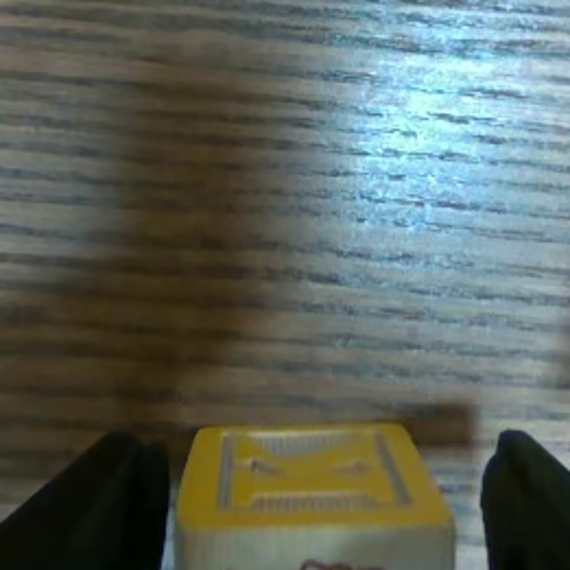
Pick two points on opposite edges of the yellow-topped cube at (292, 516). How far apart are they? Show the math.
True size ~ 3.0 cm
Edge pixels: (177, 516), (453, 516)
Size in pixels = 453 - 177 = 276 px
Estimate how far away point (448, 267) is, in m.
0.10
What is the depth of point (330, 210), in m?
0.10
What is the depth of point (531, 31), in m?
0.10
